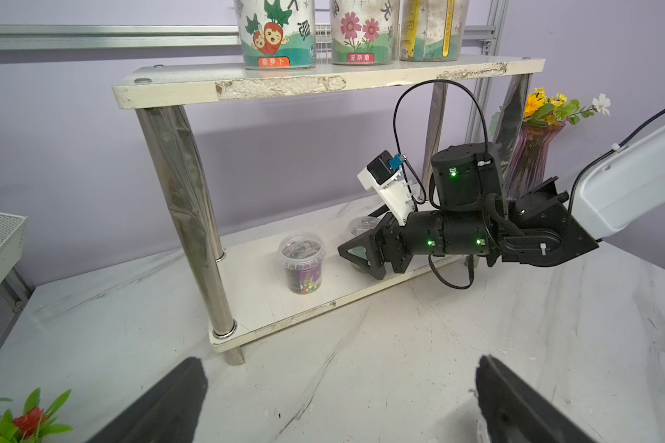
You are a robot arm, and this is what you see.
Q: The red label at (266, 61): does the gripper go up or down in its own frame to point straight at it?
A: up
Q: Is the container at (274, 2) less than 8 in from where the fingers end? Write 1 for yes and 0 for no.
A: 0
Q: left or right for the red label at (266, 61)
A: left
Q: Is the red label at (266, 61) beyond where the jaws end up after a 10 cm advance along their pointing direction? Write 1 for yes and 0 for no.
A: 1
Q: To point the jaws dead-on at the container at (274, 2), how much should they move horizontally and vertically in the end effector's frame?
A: 2.5 in left, 5.4 in up
